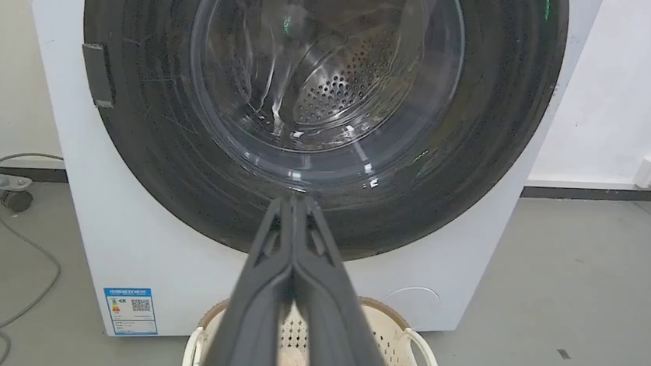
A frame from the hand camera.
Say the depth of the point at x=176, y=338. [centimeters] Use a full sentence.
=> The distance from the camera to the point at x=176, y=338 is 66.0 cm.
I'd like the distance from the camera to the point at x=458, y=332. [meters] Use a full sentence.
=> From the lens, the point at x=458, y=332 is about 0.761 m away.
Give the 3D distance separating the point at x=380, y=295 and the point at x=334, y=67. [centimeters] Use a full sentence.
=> The vector from the point at x=380, y=295 to the point at x=334, y=67 has a length of 37.9 cm.
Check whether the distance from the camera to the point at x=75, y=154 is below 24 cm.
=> nope
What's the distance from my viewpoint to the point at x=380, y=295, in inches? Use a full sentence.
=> The point at x=380, y=295 appears at a camera distance of 25.3 in.
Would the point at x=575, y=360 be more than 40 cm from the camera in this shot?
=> yep
